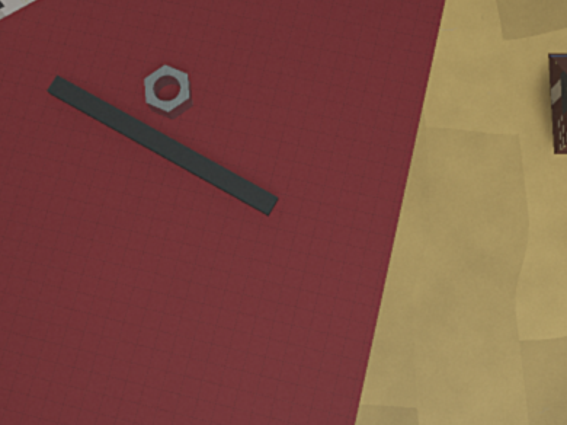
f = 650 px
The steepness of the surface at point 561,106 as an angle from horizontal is 90°.
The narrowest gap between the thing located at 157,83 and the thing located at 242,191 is 1 cm.
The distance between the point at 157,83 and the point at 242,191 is 8 cm.
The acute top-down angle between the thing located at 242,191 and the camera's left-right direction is 30°.
